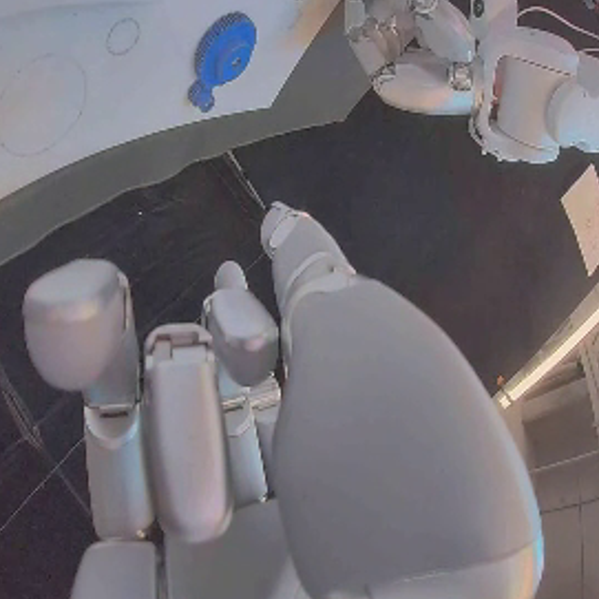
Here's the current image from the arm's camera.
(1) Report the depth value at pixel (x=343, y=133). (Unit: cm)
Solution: 93.2 centimeters.
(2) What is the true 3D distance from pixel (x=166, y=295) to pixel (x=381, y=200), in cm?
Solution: 71.2 centimeters.
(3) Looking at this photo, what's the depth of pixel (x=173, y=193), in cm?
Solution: 78.9 centimeters.
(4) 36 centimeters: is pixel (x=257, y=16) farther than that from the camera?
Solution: No.
